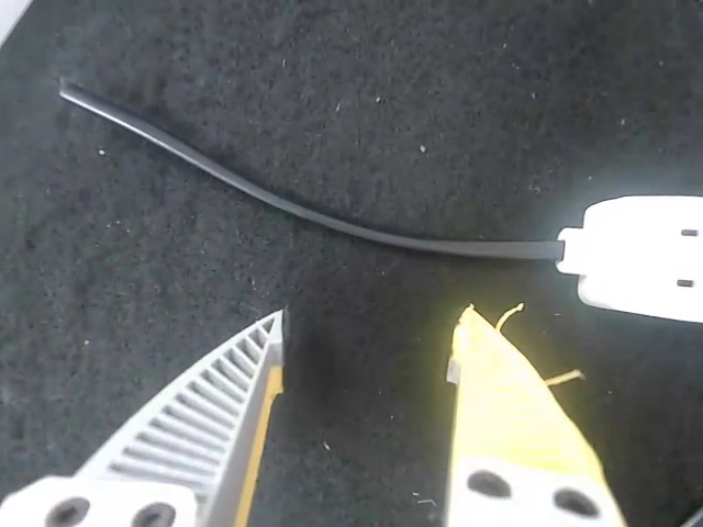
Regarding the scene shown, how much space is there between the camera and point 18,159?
13.1 centimetres

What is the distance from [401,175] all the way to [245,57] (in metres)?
0.052

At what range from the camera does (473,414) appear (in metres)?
0.089

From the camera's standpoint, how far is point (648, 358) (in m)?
0.134

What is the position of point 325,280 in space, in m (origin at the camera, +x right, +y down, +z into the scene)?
(-0.004, 0.006, 0.132)

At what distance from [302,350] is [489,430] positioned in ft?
0.193

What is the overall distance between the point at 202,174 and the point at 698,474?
156 mm

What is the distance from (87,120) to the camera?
132mm

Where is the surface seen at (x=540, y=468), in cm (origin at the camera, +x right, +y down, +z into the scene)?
(3.1, 3.2, 7.6)

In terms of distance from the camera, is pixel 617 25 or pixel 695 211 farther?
pixel 617 25

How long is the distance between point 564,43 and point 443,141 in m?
0.043

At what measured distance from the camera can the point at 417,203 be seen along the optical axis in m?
0.134

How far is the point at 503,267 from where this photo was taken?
0.440 ft

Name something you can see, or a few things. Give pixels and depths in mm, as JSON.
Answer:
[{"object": "outlet socket", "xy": [637, 257], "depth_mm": 118}]

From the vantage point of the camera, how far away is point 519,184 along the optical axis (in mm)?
135

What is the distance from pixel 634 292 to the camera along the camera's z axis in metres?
0.118
